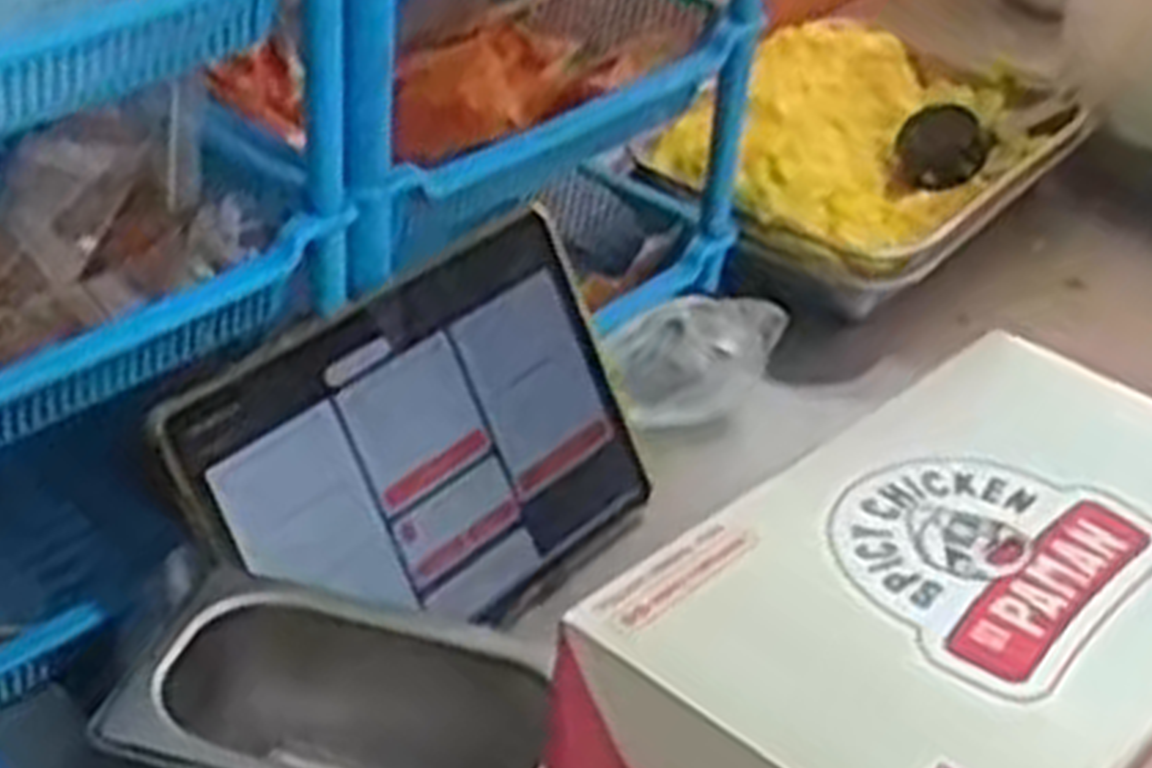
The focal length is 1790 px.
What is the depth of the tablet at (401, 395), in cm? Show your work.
Edges: (198, 546), (594, 334)
True size ≈ 20.8 cm
Apparent size = √((594 - 198)² + (546 - 334)²) = 449 px
Distance from the camera = focal length · true size / apparent size = 1790 · 20.8 / 449 = 82.9 cm
